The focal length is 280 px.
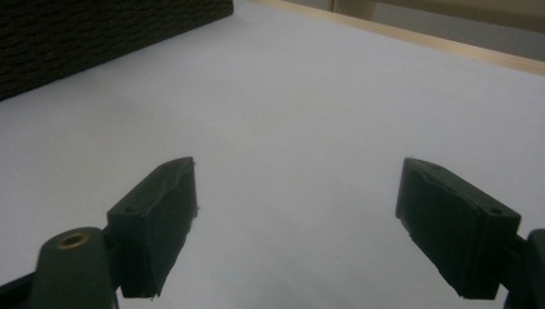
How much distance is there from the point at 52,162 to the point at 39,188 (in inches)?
1.15

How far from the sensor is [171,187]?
7.8 centimetres

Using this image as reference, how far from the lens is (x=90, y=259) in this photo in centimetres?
5.6

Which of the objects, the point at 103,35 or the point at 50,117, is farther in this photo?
the point at 103,35

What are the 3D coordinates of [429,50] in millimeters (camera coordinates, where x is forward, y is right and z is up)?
(370, 210, 138)

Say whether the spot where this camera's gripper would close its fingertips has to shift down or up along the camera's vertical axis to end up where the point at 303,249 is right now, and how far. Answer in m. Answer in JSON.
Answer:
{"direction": "down", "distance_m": 0.054}

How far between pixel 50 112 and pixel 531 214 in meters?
0.434

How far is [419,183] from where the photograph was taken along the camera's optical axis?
0.278 feet

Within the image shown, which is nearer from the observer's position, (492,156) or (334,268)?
(334,268)

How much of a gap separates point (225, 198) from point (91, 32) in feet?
0.989

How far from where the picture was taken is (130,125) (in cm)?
27.4

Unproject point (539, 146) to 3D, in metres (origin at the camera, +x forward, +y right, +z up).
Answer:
(0.236, 0.227, 0.007)

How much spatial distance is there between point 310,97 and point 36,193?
25.7 cm

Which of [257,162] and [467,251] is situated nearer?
[467,251]

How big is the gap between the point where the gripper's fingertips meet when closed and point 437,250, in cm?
5.5

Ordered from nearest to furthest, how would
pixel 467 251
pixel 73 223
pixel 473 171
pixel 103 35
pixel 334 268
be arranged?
pixel 467 251, pixel 334 268, pixel 73 223, pixel 473 171, pixel 103 35

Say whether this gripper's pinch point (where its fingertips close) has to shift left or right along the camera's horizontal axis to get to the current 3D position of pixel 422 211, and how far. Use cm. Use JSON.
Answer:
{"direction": "right", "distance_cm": 3.6}

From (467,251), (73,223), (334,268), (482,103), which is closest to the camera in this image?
(467,251)

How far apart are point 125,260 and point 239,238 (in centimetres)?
12.3

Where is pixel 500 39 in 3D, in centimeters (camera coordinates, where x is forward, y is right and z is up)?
(148.4, 122.1, 61.6)

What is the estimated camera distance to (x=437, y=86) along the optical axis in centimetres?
30.7

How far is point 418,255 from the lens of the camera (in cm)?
17.3

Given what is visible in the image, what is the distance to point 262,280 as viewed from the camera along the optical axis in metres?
0.165

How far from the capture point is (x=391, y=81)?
318mm

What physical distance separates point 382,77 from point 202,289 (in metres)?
0.288

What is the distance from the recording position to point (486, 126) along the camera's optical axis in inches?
10.11

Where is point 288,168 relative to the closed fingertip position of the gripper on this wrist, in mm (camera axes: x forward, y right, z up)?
(116, 5, -4)
